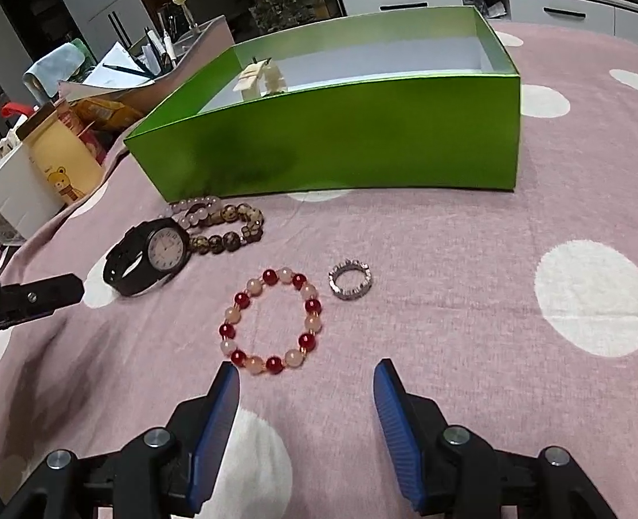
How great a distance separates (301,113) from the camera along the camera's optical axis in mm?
188

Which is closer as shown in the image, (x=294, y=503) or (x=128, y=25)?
(x=294, y=503)

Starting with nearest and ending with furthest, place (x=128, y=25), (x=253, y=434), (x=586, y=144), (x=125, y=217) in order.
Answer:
1. (x=253, y=434)
2. (x=586, y=144)
3. (x=125, y=217)
4. (x=128, y=25)

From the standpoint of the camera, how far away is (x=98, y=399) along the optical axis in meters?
0.176

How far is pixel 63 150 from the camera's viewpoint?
0.344 m

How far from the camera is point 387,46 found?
313 mm

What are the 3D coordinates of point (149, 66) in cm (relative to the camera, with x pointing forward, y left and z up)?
(44.8, 26.0, 30.7)

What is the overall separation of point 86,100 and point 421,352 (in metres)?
0.535

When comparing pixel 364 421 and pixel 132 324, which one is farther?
pixel 132 324

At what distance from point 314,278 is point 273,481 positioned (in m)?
0.105

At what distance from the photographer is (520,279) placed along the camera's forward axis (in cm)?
15.2

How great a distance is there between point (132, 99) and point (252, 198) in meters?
0.356

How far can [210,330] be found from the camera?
0.612ft

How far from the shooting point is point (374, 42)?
12.35 inches

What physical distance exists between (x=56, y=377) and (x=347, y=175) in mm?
254

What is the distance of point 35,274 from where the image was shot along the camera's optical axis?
0.309 m

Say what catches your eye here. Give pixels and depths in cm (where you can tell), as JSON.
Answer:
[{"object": "ring", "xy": [351, 280]}, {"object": "box", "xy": [343, 135], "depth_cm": 19.4}, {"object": "red bracelet", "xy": [270, 320]}]

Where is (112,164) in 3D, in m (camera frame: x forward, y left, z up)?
(0.404, 0.275, 0.131)
